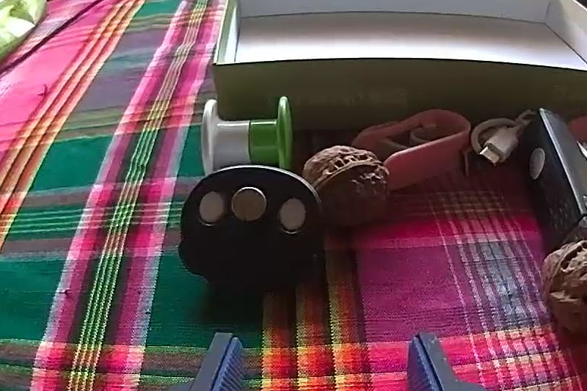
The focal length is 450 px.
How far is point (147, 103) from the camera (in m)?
0.217
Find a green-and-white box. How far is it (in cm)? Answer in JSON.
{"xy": [505, 68], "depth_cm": 17.6}
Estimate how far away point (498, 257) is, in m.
0.150
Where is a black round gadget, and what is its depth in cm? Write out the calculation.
Position in the image: (252, 224)
Opposite edges: (181, 226), (322, 232)
Size in pixels = √((322 - 181)² + (232 - 226)²) = 141 px
Physical size ≈ 4.5 cm
Depth = focal length × physical size / size in pixels = 450 × 4.5 / 141 = 14.4 cm
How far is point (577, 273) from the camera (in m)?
0.119
